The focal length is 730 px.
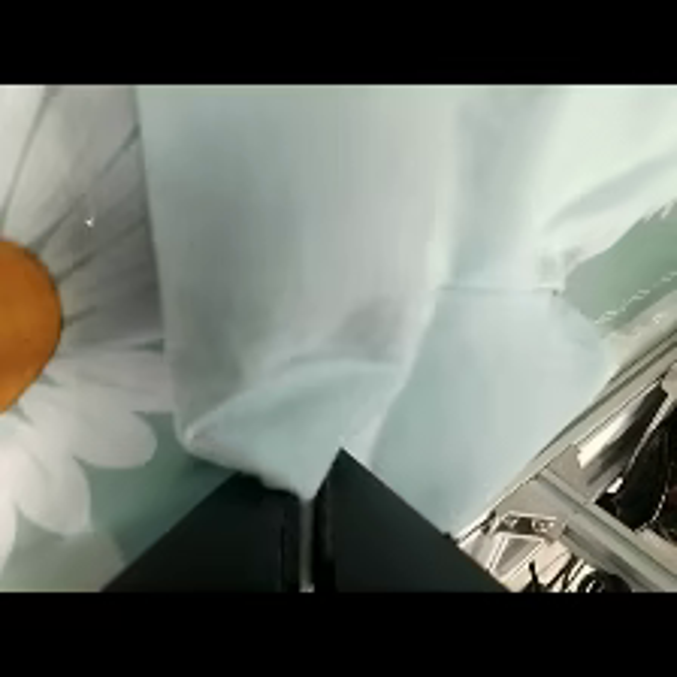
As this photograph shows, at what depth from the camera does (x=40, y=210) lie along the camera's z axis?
0.103 metres

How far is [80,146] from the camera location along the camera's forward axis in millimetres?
102

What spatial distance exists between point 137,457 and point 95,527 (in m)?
0.019

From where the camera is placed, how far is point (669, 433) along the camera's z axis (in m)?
0.555

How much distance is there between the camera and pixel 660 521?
55.7cm

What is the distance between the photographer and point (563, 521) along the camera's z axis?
35.7cm

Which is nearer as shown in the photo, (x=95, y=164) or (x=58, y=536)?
(x=95, y=164)

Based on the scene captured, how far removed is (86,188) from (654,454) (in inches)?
21.74

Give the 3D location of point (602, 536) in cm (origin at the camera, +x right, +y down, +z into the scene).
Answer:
(13.6, 8.9, 34.5)

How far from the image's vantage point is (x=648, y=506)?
0.563m

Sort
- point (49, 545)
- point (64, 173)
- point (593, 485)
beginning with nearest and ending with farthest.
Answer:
point (64, 173), point (49, 545), point (593, 485)

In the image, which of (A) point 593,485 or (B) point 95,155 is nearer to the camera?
(B) point 95,155

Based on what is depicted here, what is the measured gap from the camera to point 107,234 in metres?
0.112

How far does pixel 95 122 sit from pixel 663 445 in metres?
0.554

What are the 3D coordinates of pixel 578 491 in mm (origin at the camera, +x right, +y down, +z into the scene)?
(134, 72, 370)

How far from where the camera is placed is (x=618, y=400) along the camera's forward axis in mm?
416

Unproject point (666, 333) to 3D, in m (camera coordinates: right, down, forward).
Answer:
(0.214, -0.010, 0.443)

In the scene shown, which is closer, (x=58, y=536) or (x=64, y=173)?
(x=64, y=173)

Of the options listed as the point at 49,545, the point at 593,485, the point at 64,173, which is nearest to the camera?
the point at 64,173

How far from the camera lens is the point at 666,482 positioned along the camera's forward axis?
55.8cm

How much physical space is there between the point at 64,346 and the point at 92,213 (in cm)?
2.4

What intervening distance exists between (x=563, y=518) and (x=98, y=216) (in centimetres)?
31.0

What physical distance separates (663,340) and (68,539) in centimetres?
40.1
